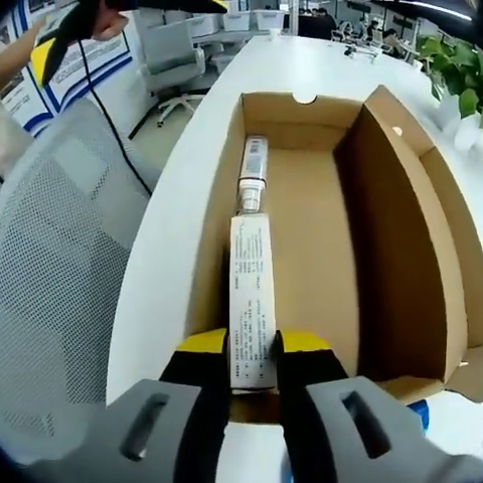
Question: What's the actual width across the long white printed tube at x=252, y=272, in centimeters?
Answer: 2.7 centimeters

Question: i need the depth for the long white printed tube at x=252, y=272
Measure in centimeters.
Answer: 13.3 centimeters

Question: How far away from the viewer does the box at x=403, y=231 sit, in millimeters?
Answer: 143 millimeters

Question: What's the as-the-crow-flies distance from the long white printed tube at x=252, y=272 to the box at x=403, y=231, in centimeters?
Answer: 12.8 centimeters

